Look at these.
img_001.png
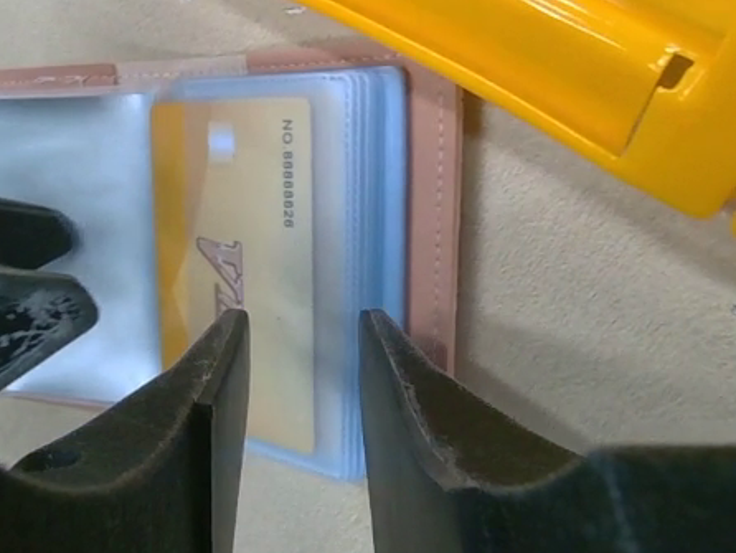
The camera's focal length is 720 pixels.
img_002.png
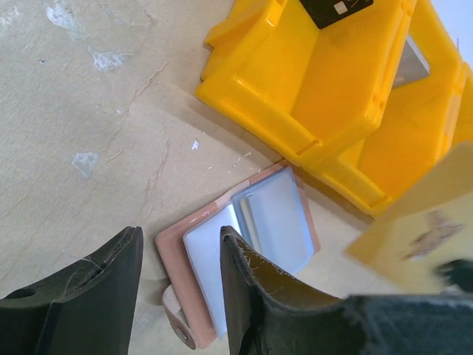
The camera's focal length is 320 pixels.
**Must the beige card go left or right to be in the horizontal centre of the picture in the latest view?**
left

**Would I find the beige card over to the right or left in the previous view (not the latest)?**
left

